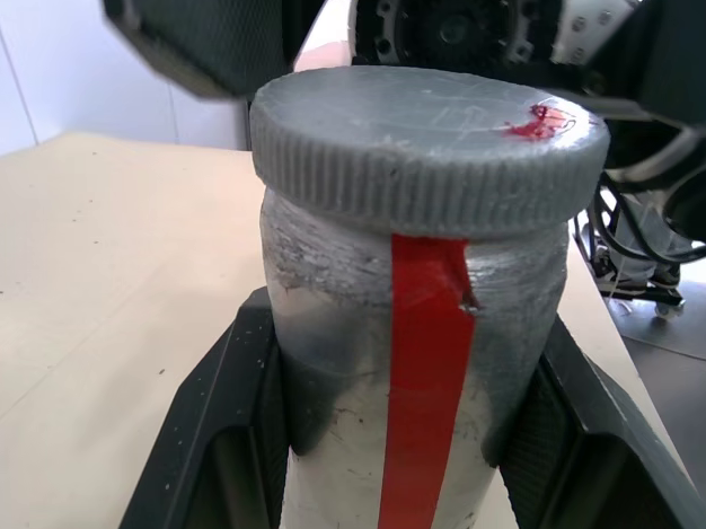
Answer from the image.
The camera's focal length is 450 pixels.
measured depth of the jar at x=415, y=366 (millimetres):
57
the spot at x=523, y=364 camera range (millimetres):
63
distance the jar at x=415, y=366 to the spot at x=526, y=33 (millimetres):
103
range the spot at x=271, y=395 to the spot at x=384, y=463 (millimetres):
20
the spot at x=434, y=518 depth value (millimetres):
75
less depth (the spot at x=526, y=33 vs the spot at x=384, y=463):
spot at x=384, y=463
